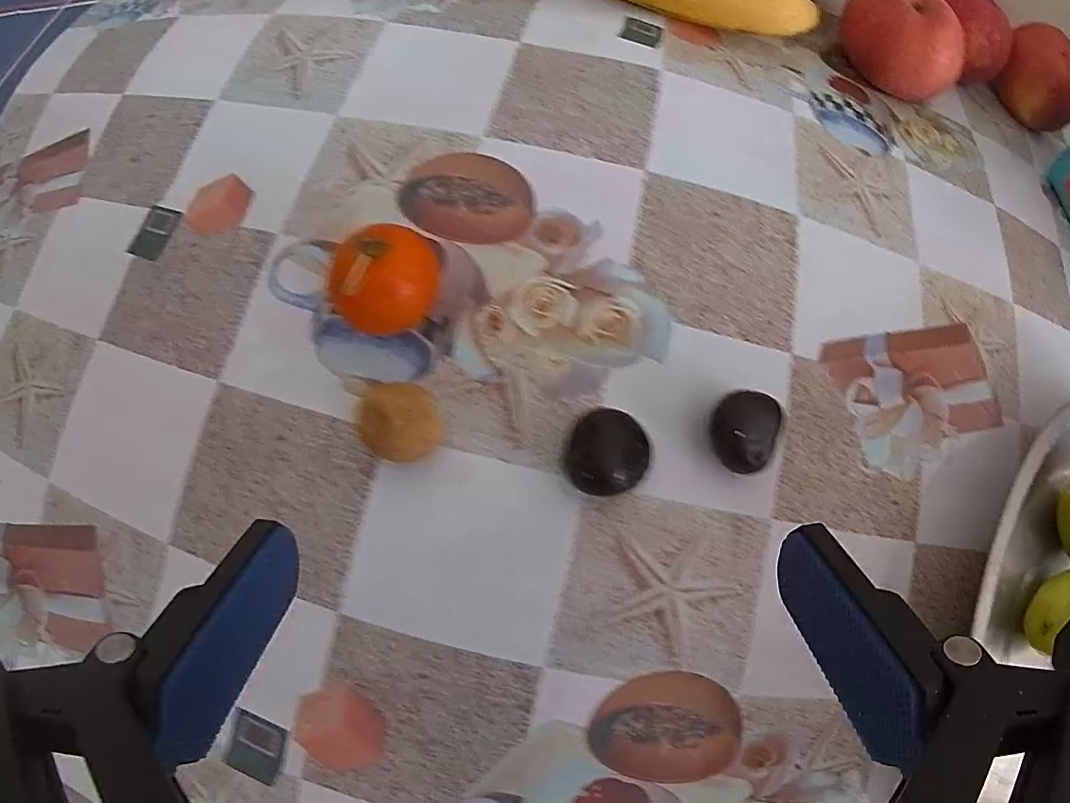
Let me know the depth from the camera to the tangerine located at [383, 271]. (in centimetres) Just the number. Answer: 16.9
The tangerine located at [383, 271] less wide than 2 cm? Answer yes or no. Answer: No.
